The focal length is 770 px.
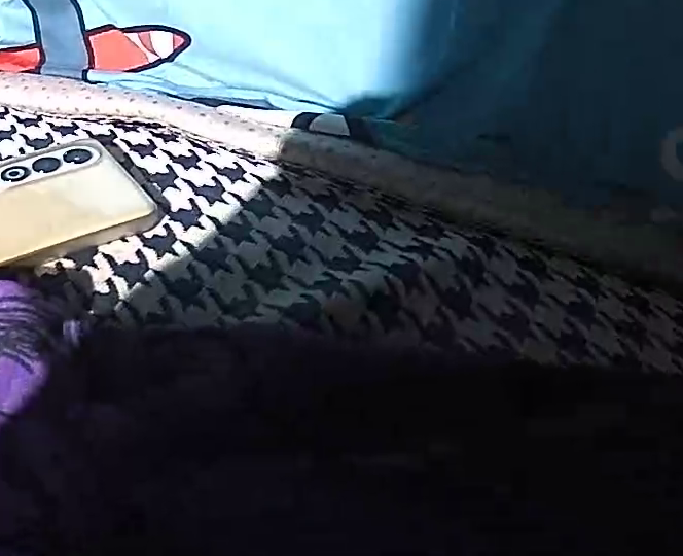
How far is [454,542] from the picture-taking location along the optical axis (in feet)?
0.68

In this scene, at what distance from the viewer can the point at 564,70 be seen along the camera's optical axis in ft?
1.18

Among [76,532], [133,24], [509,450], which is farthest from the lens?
[133,24]

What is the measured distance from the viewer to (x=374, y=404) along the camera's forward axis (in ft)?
0.81

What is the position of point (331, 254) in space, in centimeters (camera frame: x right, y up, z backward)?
(-0.4, 1.0, -32.1)

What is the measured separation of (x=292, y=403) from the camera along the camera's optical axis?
24.2 centimetres

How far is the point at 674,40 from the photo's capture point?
339mm

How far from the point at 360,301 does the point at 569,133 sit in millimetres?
154

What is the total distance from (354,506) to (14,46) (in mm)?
366

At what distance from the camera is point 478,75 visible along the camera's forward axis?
37.1 centimetres

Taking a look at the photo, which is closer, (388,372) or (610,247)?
(388,372)

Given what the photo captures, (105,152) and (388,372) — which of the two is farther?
(105,152)

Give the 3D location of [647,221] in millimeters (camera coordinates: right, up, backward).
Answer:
(148, 31, -352)

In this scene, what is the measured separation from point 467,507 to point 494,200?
17.4 centimetres

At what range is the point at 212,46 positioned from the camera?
0.40 m

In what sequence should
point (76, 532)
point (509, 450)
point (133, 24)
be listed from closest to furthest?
point (76, 532), point (509, 450), point (133, 24)

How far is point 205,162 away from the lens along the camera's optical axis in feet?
1.22

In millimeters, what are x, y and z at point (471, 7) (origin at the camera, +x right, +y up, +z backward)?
(65, 135, -361)

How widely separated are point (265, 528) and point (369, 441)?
1.81 inches

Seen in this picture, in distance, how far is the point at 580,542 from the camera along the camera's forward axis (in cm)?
21.0

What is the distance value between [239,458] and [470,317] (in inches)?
4.70

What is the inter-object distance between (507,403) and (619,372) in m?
0.05
